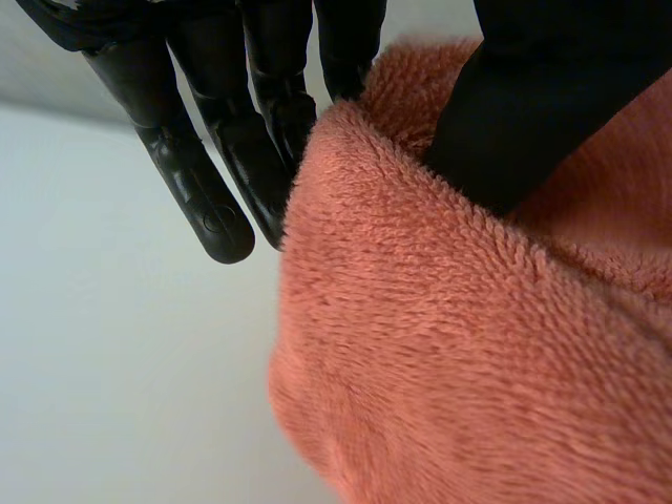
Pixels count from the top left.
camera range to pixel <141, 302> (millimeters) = 448
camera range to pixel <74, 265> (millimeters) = 456
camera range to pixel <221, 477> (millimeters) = 395
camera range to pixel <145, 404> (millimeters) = 411
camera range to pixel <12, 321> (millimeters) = 422
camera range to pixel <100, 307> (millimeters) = 442
